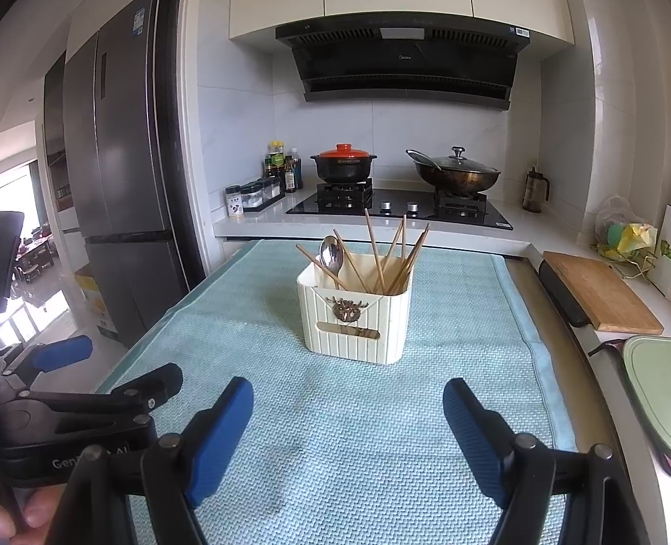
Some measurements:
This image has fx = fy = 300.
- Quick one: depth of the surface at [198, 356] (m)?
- 0.465 meters
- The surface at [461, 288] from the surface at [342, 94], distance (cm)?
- 97.2 centimeters
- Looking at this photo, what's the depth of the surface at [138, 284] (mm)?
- 1164 millimeters
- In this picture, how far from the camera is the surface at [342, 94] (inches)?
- 43.6 inches
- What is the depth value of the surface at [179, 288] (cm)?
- 107.5 centimeters
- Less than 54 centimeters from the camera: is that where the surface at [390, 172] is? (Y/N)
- N
